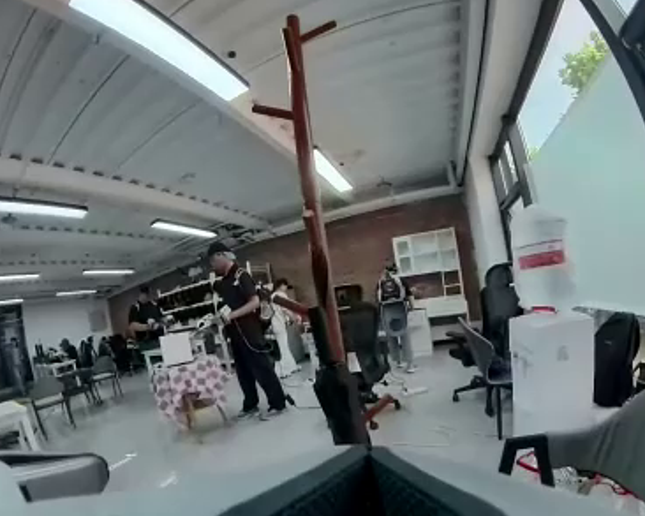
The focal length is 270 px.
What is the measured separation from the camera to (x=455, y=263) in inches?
150.99

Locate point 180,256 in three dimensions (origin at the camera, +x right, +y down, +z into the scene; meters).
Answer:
(-3.029, -0.117, 5.637)

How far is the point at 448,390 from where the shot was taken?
6.923ft

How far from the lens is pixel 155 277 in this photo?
5.737 m

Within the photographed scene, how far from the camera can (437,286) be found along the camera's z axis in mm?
3900

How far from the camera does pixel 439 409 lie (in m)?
1.794

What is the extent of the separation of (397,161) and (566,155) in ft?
8.146

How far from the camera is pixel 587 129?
1.049m

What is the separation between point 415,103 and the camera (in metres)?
2.511

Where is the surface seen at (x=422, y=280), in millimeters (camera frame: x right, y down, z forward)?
(1556, 328, 4008)

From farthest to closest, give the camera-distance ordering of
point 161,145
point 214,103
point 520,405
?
point 161,145 > point 214,103 > point 520,405

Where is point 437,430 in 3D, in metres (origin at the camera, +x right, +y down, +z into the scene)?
(0.786, 1.201, 1.495)

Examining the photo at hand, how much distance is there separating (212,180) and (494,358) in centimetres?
374.6

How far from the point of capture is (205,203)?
4229 millimetres

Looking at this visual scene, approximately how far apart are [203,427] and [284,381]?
4.410 feet

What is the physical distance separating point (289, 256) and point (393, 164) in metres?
2.495

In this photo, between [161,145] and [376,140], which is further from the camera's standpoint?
[376,140]

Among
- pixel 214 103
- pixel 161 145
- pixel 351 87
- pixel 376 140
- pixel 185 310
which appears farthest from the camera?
pixel 185 310

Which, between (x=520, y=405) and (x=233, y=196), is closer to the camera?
(x=520, y=405)

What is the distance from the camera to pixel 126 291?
5.902 m

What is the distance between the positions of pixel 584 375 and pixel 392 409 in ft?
5.393

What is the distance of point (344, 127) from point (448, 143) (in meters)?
1.431

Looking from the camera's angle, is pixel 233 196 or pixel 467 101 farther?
pixel 233 196
